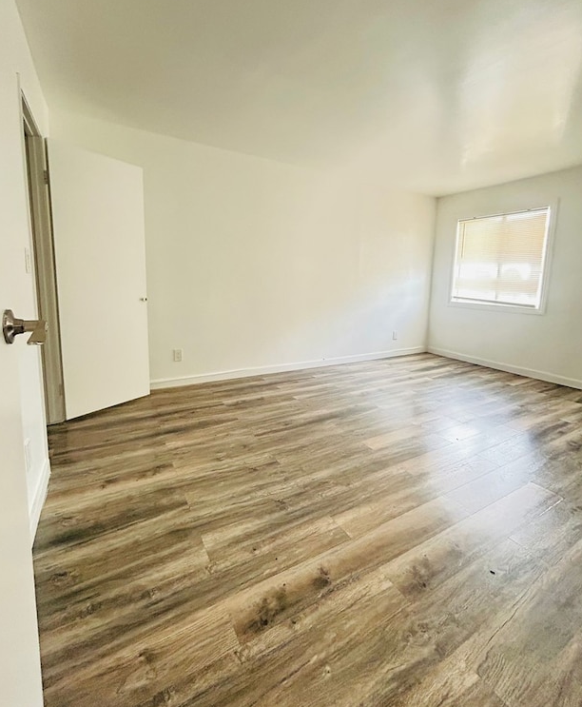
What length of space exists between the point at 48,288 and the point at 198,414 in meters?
1.44

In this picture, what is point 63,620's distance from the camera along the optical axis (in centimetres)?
119

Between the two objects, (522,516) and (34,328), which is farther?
(522,516)

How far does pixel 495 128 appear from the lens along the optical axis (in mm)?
2940

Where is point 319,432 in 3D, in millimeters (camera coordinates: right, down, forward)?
(212, 598, 2707)

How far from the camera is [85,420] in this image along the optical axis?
2816 mm

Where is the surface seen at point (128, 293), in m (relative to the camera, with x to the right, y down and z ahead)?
(-1.37, -0.51, 3.04)

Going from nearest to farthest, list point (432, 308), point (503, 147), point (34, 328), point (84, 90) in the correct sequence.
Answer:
point (34, 328) → point (84, 90) → point (503, 147) → point (432, 308)

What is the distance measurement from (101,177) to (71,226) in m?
0.47

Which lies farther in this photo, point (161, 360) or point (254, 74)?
point (161, 360)

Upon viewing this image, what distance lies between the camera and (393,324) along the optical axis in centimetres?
533

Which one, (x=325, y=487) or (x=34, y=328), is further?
(x=325, y=487)

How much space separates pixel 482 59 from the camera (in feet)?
6.71

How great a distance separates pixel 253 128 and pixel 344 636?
346 cm

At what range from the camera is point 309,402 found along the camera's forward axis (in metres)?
3.38

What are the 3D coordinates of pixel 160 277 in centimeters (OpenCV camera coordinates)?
(-127, -74, 348)

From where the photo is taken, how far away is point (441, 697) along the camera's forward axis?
3.31 ft

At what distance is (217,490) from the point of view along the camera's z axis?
194 cm

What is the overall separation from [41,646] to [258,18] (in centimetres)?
272

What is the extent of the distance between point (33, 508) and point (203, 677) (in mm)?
1102

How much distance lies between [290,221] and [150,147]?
5.17 ft

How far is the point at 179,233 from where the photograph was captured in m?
3.51

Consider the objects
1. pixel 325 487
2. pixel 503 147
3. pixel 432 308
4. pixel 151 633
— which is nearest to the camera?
pixel 151 633
